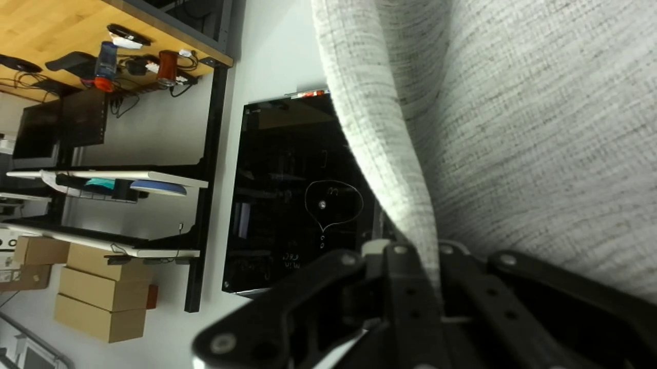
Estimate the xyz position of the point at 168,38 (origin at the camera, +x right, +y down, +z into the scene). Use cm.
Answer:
(-72.3, -65.8, 168.5)

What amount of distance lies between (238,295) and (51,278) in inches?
77.67

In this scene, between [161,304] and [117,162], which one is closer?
[161,304]

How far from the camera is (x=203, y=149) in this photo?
1.973 meters

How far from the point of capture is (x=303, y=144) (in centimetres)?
158.5

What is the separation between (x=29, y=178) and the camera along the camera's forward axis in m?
2.828

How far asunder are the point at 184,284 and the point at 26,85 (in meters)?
1.786

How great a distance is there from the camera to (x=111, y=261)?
1.588m

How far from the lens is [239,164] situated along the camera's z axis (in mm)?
1809

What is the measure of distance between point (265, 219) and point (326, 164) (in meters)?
0.391

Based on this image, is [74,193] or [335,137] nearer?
[335,137]

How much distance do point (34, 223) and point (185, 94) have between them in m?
1.241

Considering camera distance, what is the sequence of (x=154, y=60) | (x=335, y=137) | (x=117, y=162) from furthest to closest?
(x=117, y=162) > (x=154, y=60) > (x=335, y=137)

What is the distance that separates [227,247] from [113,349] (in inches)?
42.24

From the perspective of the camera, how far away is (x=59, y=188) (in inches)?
79.39

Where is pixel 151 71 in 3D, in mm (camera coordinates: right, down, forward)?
(-911, -583, 1922)

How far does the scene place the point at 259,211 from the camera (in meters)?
1.682

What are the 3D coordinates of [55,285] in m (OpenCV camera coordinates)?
(-1.972, 0.717, 2.702)

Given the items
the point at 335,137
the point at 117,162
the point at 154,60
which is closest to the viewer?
the point at 335,137

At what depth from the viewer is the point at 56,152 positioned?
2.298 meters

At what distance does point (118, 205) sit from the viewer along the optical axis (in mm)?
2335

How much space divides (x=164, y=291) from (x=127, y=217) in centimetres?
57.7

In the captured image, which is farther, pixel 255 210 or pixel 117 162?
pixel 117 162
